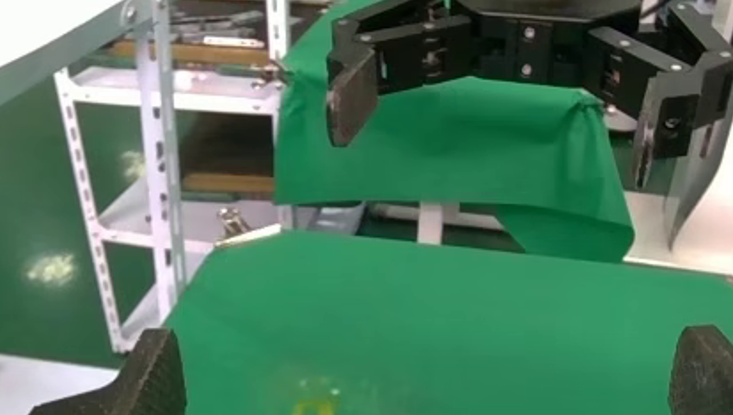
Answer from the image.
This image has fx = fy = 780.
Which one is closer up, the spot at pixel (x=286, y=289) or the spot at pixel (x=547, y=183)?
The spot at pixel (x=286, y=289).

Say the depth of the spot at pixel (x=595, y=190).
Around 149.2 centimetres.

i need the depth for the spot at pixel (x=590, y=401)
Around 61.5 centimetres.

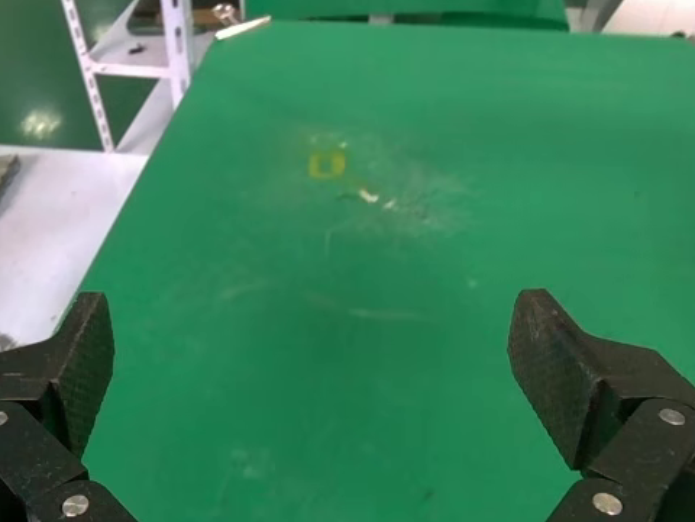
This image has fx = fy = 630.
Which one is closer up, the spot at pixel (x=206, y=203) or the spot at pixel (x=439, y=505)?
The spot at pixel (x=439, y=505).

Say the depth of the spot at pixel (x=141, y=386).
Around 38.6 centimetres.

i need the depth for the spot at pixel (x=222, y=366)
Around 40.3 centimetres.

